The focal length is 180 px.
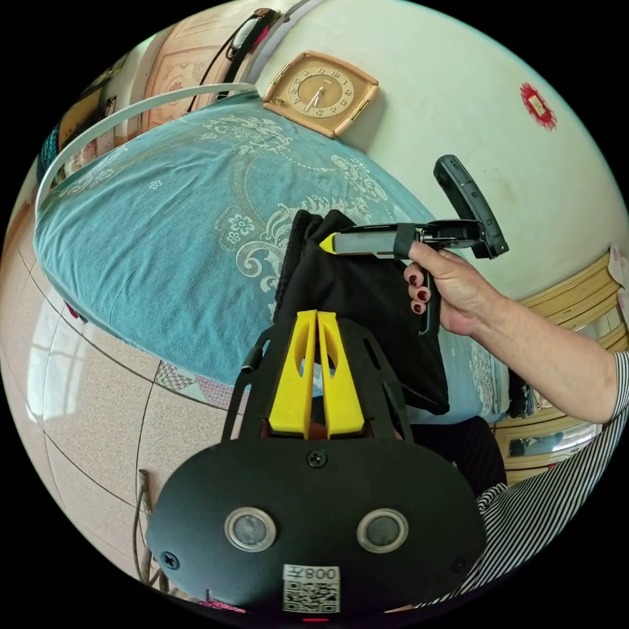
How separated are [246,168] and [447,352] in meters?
0.684

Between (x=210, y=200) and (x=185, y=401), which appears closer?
(x=210, y=200)

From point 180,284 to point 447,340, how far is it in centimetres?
62.1

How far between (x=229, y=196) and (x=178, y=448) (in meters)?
0.843

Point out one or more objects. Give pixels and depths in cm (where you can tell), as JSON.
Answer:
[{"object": "black pants", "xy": [367, 308]}, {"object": "teal bedspread", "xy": [164, 229], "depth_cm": 18.0}]

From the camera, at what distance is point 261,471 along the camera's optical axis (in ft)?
0.141

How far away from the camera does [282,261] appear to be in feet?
0.862

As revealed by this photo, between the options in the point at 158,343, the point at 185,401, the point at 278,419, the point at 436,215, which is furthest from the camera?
the point at 436,215

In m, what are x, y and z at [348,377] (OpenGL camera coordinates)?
(0.014, -0.025, -0.080)

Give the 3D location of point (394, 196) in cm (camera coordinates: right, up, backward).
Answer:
(31.9, 51.9, -62.0)

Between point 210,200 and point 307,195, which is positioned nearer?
point 210,200

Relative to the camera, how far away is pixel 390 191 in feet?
2.036

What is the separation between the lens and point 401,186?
28.98 inches

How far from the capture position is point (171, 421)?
1.680 ft

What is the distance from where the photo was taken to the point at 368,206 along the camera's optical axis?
472 millimetres

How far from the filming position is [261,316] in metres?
0.218

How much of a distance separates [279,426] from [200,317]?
174 millimetres

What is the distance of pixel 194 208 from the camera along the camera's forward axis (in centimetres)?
21.2
